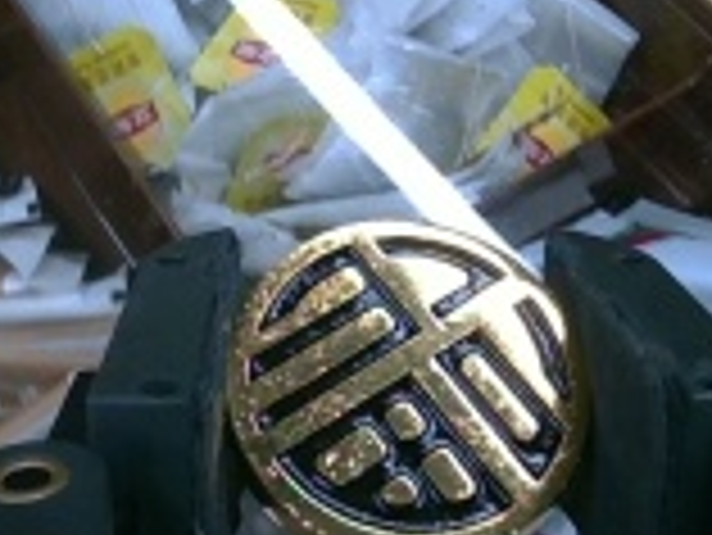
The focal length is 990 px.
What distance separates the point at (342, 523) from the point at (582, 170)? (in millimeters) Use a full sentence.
distance from the point at (342, 523) to the point at (582, 170) is roughly 155 mm

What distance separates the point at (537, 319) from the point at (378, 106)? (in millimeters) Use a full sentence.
The estimated distance from the point at (378, 106) to the point at (537, 319) is 130 mm.

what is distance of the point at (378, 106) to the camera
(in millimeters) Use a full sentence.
The camera depth at the point at (378, 106) is 214 mm.

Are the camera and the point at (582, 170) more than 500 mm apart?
no

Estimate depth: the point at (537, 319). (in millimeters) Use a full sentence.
The photo places the point at (537, 319) at a depth of 91 mm.

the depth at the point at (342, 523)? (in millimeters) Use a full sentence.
Looking through the camera, the point at (342, 523) is about 82 mm away.

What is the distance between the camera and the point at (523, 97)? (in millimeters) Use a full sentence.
The camera sees the point at (523, 97) at a depth of 240 mm.

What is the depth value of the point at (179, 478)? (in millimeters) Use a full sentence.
The point at (179, 478) lies at roughly 70 mm from the camera.

